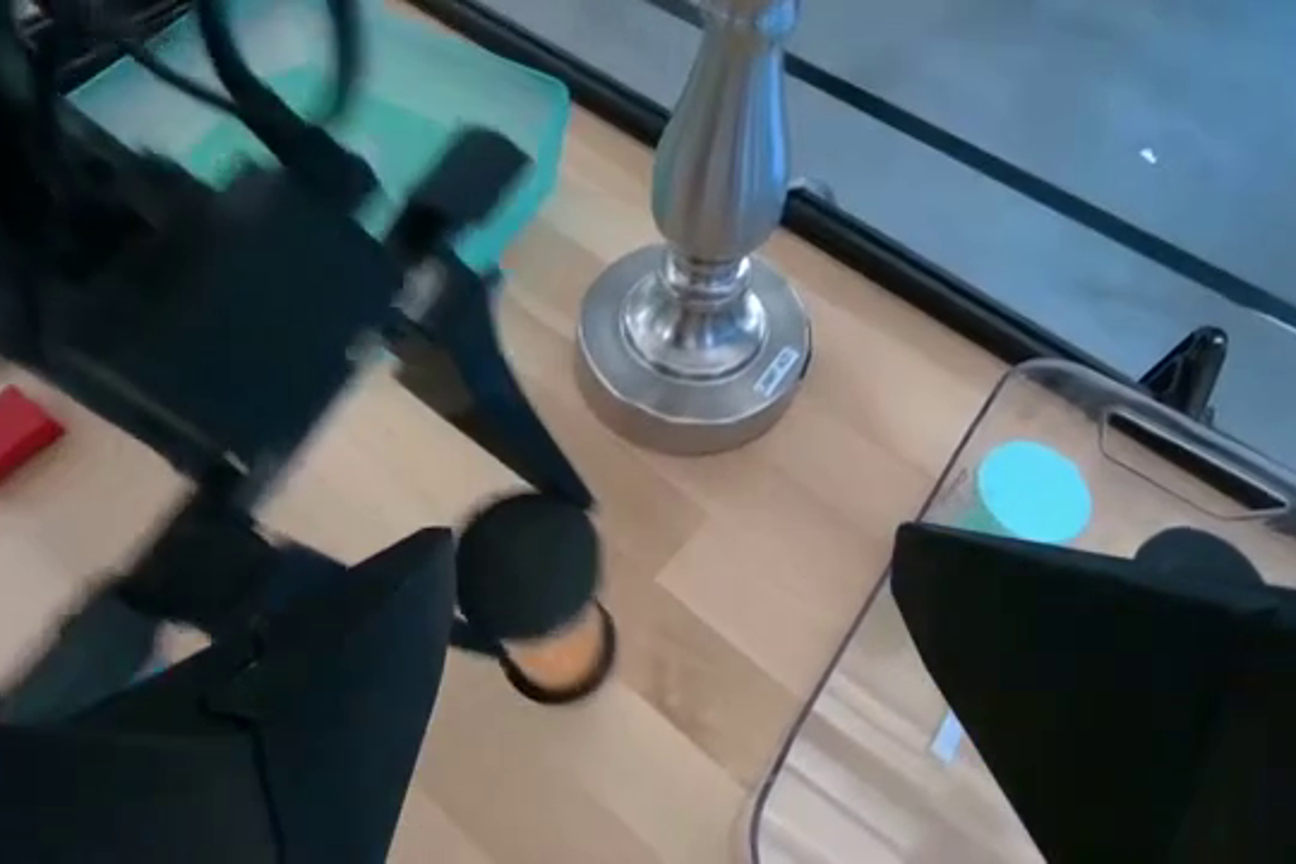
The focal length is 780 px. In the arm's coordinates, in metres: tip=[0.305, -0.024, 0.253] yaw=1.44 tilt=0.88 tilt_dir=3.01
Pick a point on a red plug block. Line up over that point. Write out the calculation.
Red plug block: pixel (8, 430)
Where the gripper would land: (637, 777)
Gap right in the image: about -0.325 m
Gap up in the image: about 0.162 m
Image right, in the arm's axes = (cos(yaw), sin(yaw)) = (cos(1.44), sin(1.44)) = (0.130, 0.991)
Image up, in the arm's axes = (-sin(yaw), cos(yaw)) = (-0.991, 0.130)
Move = gap right * image right + gap up * image up = -0.325 * (0.130, 0.991) + 0.162 * (-0.991, 0.130) = (-0.203, -0.301) m
New position = tip + move = (0.305, -0.024) + (-0.203, -0.301) = (0.102, -0.325) m
Distance to move = sqrt((-0.203)^2 + (-0.301)^2) = 0.363 m
Lined up to begin with (within 0.02 m)? 0.363 >= 0.02, so no
